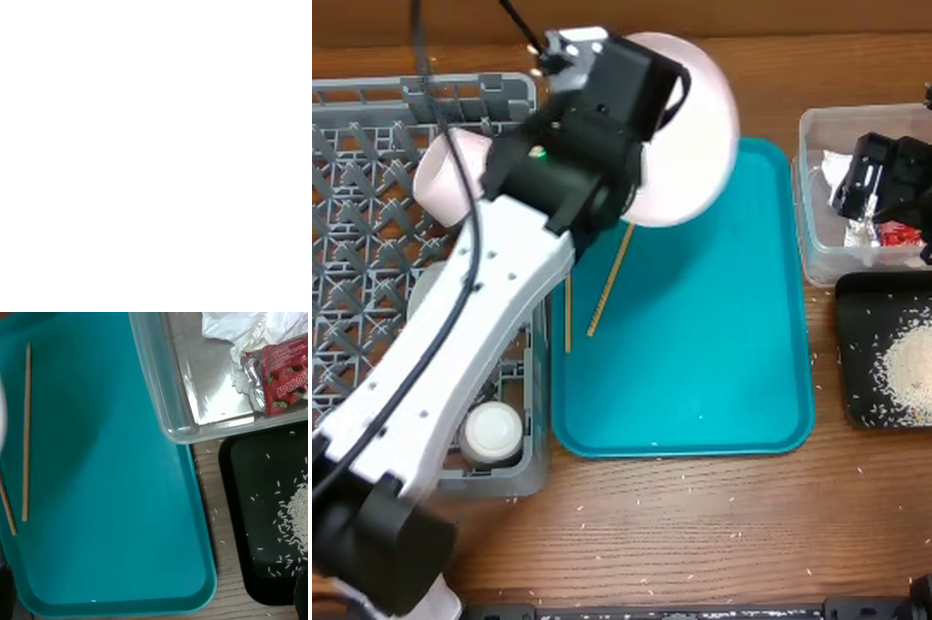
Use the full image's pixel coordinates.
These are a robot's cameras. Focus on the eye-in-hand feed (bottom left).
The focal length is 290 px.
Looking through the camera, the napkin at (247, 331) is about 28 cm away.
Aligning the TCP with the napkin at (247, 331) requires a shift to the right.
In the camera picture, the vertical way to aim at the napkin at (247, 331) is up.
